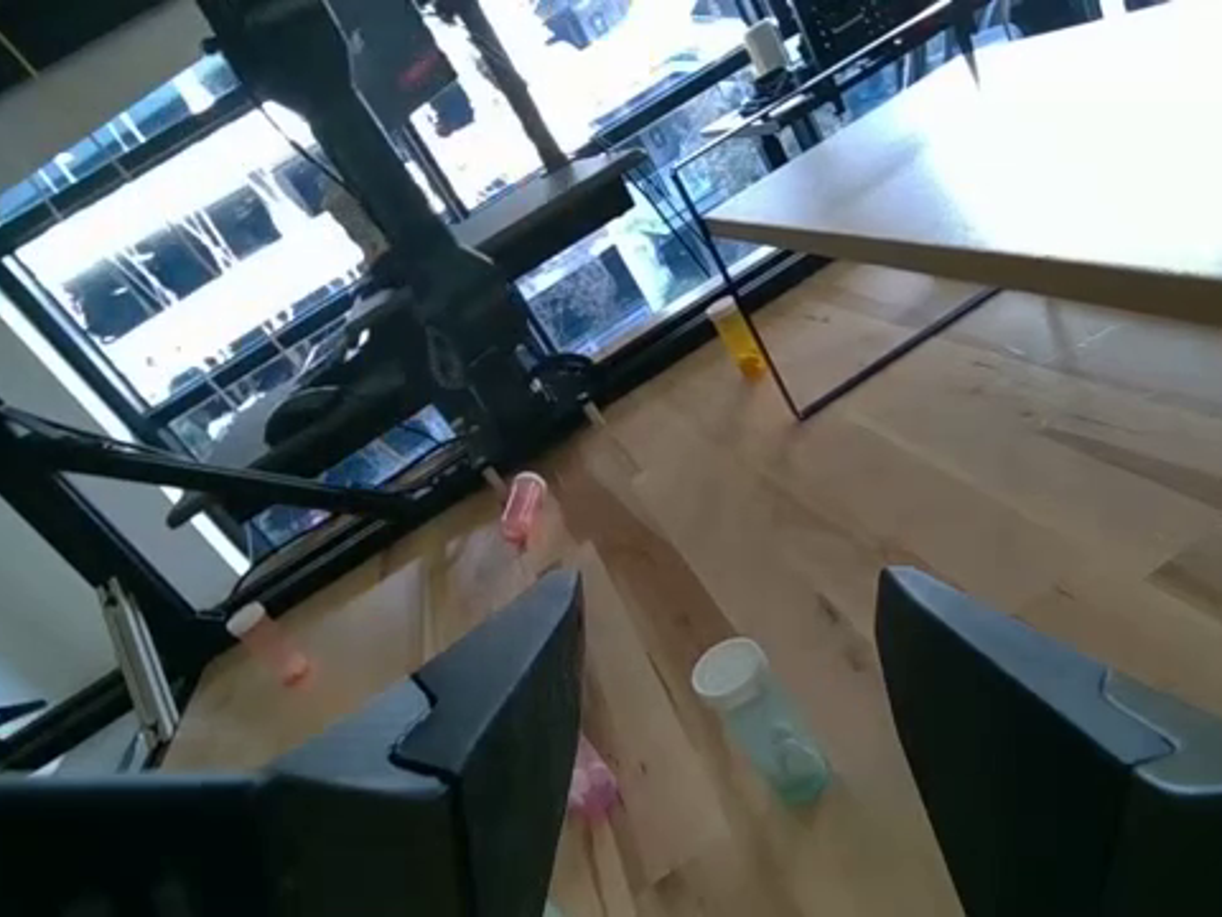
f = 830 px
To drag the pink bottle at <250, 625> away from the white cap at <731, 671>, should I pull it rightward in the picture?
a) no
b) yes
a)

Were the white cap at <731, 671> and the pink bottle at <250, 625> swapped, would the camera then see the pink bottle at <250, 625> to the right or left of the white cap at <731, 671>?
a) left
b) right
b)

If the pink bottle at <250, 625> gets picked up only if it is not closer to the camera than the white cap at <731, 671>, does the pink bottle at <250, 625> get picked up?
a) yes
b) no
a)

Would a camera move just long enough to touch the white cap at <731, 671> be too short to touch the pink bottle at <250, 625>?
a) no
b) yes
b)

